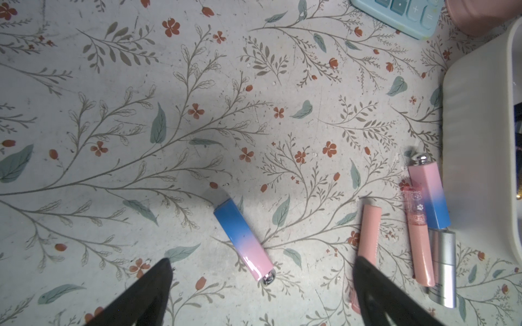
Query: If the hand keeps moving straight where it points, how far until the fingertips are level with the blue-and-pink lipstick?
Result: 5.0 centimetres
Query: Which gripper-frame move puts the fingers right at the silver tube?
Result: 20.5 centimetres to the right, 10.5 centimetres down, 6.9 centimetres forward
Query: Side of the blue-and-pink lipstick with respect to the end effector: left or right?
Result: left
